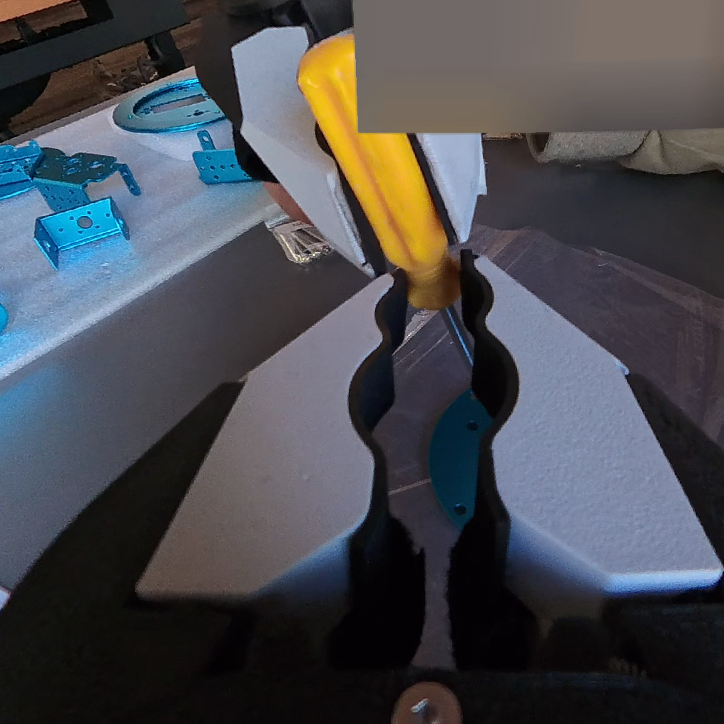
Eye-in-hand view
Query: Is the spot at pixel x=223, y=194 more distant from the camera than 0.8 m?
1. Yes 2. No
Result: 2
